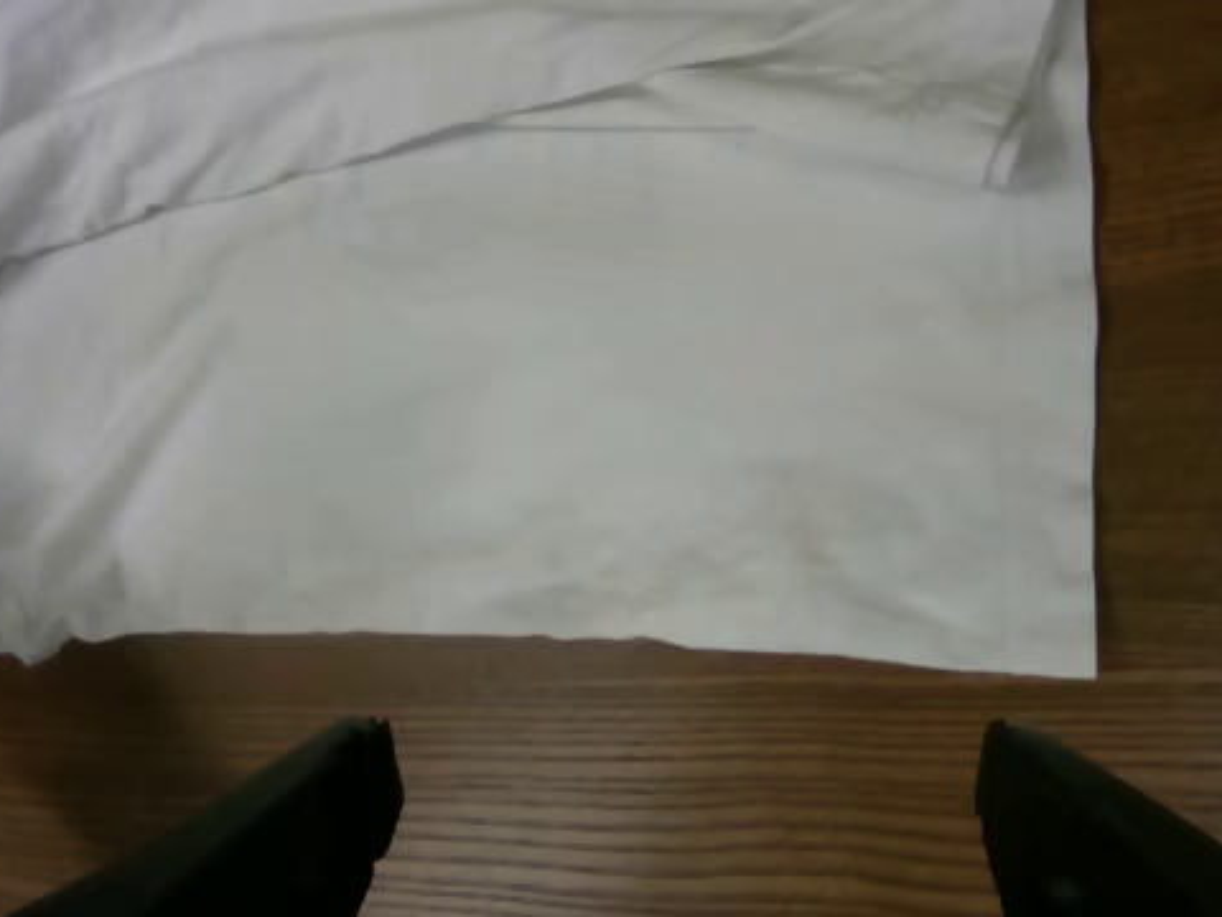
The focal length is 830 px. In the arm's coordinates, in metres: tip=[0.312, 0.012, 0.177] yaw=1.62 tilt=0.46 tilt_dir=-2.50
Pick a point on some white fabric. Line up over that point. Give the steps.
White fabric: pixel (574, 345)
Where the gripper would land: (840, 534)
Gap right in the image ≈ -0.097 m
Gap up in the image ≈ 0.065 m
Image right, in the arm's axes = (cos(yaw), sin(yaw)) = (cos(1.62), sin(1.62)) = (-0.049, 0.999)
Image up, in the arm's axes = (-sin(yaw), cos(yaw)) = (-0.999, -0.049)
Move = gap right × image right + gap up × image up = -0.097 × (-0.049, 0.999) + 0.065 × (-0.999, -0.049) = (-0.060, -0.100) m
New position = tip + move = (0.312, 0.012) + (-0.060, -0.100) = (0.252, -0.088) m
Distance to move = √((-0.060)² + (-0.100)²) = 0.117 m
Lined up to begin with (within 0.02 m)? 0.117 ≥ 0.02, so no
